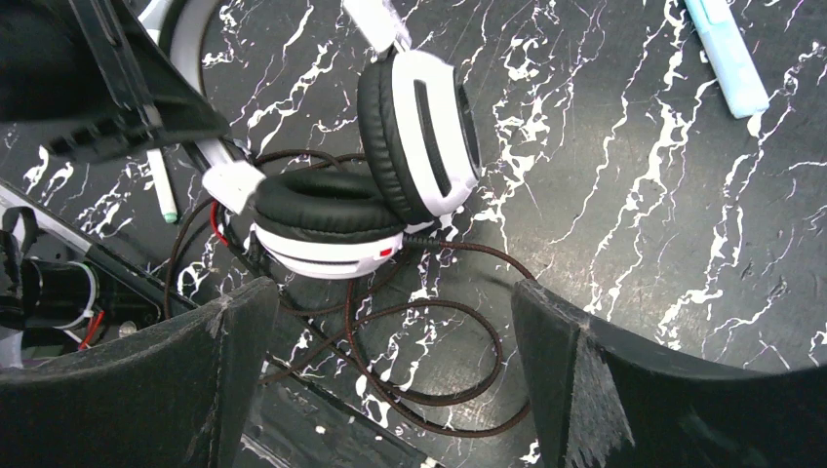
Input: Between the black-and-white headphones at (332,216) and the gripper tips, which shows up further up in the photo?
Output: the black-and-white headphones at (332,216)
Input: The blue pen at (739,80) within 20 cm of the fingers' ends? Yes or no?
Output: no
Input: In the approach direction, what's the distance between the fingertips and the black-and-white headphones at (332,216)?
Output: roughly 7.2 cm
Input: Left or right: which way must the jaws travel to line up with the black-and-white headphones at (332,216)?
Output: left
